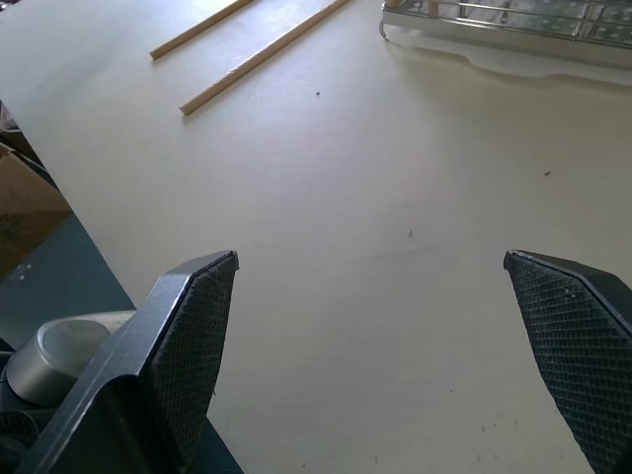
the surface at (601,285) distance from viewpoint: 3 inches
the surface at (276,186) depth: 10 inches
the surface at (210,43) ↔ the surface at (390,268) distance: 12 inches
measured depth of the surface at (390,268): 8 inches
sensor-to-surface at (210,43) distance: 15 inches
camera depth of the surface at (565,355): 3 inches
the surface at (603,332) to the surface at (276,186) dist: 8 inches
